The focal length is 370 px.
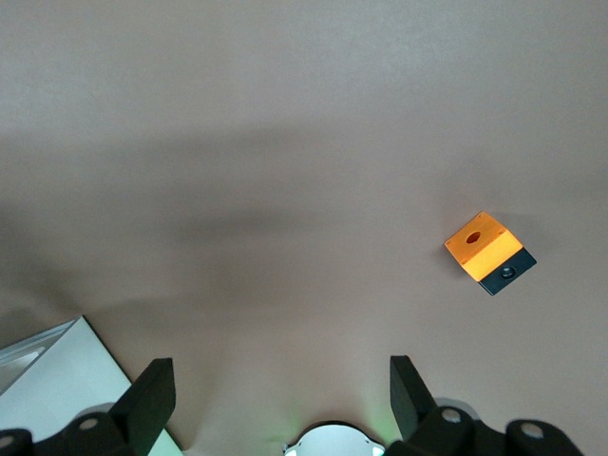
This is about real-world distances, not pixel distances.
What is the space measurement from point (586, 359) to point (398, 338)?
0.317 meters

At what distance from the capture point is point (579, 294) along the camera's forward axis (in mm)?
560

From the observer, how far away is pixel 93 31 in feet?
1.467

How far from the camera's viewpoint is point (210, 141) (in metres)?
0.492

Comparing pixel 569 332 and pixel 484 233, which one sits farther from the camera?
pixel 569 332

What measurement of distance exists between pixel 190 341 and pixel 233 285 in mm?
135

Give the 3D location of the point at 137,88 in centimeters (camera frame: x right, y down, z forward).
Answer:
(-21.8, -18.1, 47.1)

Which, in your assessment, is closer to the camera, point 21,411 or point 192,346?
point 21,411

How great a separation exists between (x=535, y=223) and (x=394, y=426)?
43.2 cm

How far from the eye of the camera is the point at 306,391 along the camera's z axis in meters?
0.648

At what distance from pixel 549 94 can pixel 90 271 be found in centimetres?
69.5

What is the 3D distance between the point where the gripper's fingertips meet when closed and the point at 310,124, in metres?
0.374

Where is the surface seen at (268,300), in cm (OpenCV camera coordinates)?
(-6.0, 11.2, 58.1)

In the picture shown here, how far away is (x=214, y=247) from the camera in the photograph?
550mm

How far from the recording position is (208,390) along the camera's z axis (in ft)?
2.147

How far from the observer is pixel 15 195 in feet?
1.735

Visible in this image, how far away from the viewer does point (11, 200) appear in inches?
20.94

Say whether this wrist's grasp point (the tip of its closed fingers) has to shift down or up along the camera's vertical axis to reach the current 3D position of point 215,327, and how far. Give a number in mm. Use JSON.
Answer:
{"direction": "down", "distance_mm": 101}

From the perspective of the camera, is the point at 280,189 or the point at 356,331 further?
the point at 356,331

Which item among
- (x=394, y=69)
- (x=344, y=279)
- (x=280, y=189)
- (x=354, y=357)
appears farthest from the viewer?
(x=354, y=357)

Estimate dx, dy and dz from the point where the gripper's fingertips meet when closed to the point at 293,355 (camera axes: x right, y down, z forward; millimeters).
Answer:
(-11, 153, 456)

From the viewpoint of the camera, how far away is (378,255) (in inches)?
21.52

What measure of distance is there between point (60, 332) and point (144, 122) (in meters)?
0.374

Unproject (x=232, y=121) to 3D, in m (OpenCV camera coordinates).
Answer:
(-0.097, -0.142, 0.482)

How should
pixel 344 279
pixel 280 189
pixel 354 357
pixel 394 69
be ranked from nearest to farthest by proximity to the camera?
pixel 394 69 < pixel 280 189 < pixel 344 279 < pixel 354 357

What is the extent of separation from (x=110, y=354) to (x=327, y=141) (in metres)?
0.512

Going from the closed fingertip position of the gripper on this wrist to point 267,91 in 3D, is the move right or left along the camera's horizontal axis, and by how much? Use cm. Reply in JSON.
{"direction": "left", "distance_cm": 3.8}
